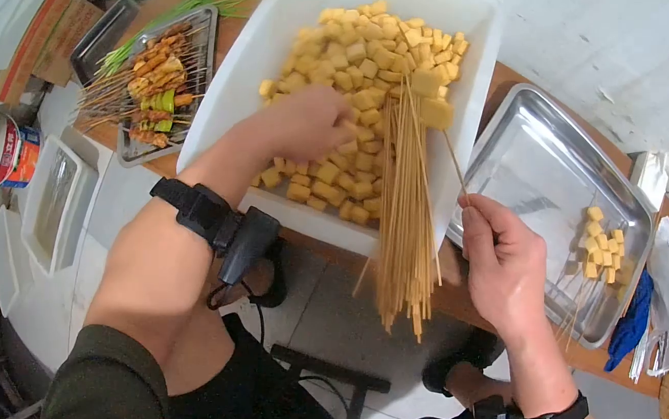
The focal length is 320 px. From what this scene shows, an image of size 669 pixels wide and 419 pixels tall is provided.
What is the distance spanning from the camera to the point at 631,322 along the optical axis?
0.375 meters

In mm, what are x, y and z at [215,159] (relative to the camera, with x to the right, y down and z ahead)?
(-103, -44, 256)

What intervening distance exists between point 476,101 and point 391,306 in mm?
260

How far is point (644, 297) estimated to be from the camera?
1.212 ft

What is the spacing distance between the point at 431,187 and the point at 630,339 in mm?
553

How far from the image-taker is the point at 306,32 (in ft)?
1.450

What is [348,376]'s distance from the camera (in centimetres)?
69.7

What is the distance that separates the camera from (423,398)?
0.692 meters

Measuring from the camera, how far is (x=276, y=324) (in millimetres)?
746

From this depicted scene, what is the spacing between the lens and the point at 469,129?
0.336 m

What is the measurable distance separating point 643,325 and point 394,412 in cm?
65.5

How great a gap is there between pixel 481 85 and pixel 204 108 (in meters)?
0.340

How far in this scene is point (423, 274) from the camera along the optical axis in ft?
0.998

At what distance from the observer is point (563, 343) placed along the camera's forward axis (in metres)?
0.351

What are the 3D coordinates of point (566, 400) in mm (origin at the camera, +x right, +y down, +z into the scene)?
(205, 167, 183)

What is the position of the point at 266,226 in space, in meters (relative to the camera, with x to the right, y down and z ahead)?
(-0.061, 0.014, 0.276)

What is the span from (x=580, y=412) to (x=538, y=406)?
0.167ft
